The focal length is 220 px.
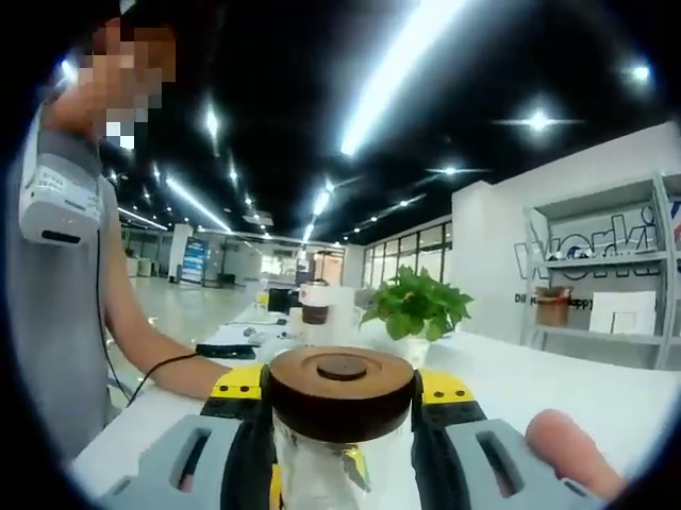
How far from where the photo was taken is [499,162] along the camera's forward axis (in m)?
2.43

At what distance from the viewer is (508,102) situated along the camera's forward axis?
1463 millimetres

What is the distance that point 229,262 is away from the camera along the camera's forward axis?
5287 millimetres

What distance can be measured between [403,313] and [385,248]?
5.39 meters

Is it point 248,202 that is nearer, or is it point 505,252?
point 505,252

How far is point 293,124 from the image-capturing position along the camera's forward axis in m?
2.32

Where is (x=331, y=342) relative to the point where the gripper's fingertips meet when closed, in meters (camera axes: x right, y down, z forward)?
(-0.063, 0.177, 0.494)

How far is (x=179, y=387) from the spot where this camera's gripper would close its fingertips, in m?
0.35

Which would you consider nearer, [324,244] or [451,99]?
[451,99]

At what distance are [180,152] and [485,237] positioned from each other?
4.87 m

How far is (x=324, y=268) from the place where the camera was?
5697 mm

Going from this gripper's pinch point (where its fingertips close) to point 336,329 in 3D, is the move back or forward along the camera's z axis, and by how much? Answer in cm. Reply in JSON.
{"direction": "forward", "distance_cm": 50.2}

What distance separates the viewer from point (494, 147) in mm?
2201

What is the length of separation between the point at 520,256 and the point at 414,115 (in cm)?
212.4

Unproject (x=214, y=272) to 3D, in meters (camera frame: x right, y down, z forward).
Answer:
(-3.534, 0.268, 5.142)

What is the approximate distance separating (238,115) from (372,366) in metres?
3.00

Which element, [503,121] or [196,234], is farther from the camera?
[196,234]

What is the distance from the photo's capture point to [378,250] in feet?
19.94

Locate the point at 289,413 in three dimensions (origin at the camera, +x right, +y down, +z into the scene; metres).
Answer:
(-0.026, 0.066, 0.079)

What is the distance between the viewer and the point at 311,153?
2.93 metres

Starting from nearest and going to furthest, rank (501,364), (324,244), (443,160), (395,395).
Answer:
(395,395)
(501,364)
(443,160)
(324,244)

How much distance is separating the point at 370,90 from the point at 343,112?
0.60m

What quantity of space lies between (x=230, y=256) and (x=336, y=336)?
220.79 inches

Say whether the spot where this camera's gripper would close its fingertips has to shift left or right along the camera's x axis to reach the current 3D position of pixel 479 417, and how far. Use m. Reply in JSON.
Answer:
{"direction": "right", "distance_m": 0.034}

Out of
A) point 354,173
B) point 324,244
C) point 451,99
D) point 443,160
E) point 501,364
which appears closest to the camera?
point 501,364

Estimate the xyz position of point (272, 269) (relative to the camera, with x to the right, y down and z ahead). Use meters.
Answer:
(-1.990, 0.184, 5.631)

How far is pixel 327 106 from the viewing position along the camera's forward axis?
2.03m
